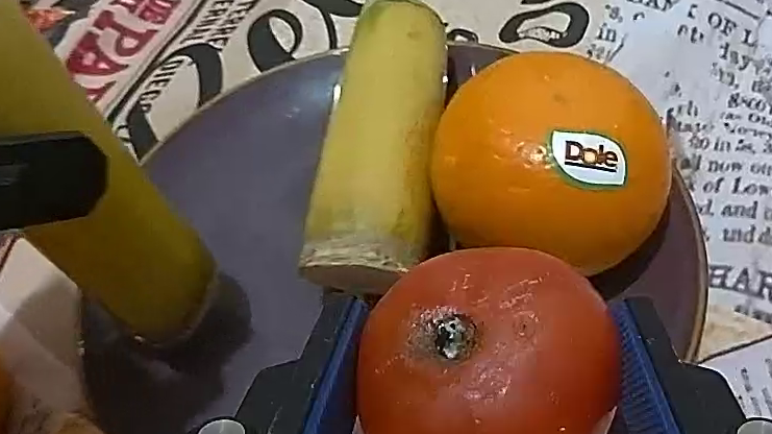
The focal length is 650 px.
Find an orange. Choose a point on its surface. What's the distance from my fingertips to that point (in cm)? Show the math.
Where the fingertips would meet: pixel (489, 335), depth ≈ 12.9 cm
Orange: pixel (552, 155), depth ≈ 15.6 cm
Ahead = object depth - fingertip depth = 15.6 - 12.9 = 2.7 cm
Right of the fingertips ≈ 1.6 cm
Down from the fingertips ≈ -3.7 cm
Total distance = √(ahead² + right² + down²) = √(2.7² + 1.6² + (-3.7)²) = 4.9 cm
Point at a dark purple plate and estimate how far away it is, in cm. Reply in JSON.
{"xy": [240, 165], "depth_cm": 22.3}
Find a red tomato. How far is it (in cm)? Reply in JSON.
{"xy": [489, 358], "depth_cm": 9.4}
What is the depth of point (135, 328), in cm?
15.6
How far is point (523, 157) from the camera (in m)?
0.16
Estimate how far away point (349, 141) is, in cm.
19.3
